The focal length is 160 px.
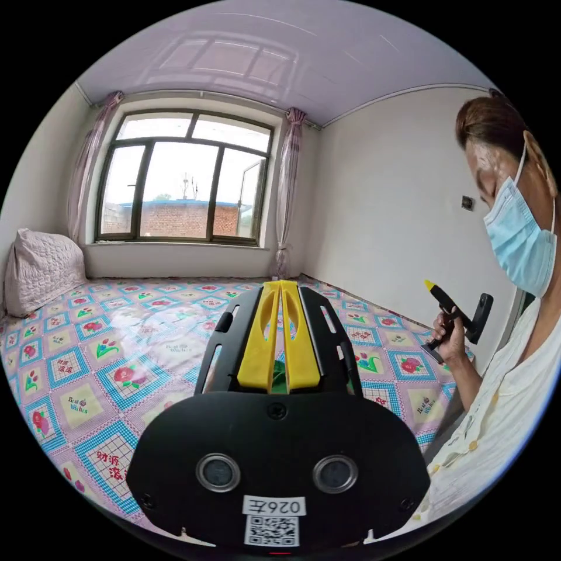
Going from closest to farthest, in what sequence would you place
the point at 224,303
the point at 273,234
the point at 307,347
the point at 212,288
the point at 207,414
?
1. the point at 207,414
2. the point at 307,347
3. the point at 224,303
4. the point at 212,288
5. the point at 273,234

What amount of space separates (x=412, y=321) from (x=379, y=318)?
1.030 feet

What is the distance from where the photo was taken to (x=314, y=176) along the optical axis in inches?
75.50

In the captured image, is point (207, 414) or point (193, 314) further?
point (193, 314)

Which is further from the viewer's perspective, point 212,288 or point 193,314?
point 212,288

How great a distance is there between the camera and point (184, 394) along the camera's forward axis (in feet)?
1.34

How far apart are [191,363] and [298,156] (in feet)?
7.37

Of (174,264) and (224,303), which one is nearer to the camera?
(224,303)

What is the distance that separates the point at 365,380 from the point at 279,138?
8.358ft

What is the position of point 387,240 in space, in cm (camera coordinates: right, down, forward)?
(93.6, -40.6, 125.9)

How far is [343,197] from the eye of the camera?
1603mm

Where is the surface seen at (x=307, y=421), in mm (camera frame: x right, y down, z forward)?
(8, 45, 43)

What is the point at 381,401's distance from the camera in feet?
1.45

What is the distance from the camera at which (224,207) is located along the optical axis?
6.170ft

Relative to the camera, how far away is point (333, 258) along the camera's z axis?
6.081 ft

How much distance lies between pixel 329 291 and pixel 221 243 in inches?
55.82

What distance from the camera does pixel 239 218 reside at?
2.03 meters

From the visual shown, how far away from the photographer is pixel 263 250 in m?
2.00

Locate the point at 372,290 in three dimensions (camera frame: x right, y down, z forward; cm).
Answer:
(86.9, 4.5, 144.3)

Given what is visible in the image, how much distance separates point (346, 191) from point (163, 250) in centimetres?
208.9

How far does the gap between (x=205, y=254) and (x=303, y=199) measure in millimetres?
1389

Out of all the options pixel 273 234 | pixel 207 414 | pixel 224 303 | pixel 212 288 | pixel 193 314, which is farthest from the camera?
pixel 273 234

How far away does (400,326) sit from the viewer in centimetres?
104.7
